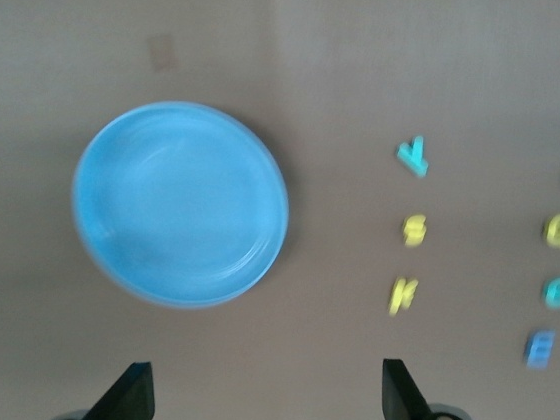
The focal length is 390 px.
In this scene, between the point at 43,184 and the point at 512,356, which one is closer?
the point at 43,184

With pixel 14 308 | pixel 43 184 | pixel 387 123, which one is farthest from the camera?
pixel 14 308

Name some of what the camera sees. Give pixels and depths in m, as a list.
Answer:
- blue plate [181, 204]: 0.383 m

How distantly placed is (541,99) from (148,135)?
363mm

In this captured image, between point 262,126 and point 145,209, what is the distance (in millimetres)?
141

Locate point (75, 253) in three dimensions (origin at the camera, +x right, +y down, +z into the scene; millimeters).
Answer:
(-212, 45, 406)

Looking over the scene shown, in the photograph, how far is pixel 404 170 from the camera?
37.2 cm

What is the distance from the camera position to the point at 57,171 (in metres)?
0.382

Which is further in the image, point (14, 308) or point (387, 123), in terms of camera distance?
point (14, 308)

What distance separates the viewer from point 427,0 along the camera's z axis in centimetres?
32.9

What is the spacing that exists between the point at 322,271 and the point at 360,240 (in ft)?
0.169

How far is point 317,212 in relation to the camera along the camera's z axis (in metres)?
0.386

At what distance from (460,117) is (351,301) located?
0.702ft

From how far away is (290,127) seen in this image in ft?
1.192

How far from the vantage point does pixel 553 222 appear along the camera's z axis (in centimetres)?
37.8

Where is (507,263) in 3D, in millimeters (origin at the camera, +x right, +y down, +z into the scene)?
(240, 56, 396)

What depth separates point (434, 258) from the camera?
0.397 metres

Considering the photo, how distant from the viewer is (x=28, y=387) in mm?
458
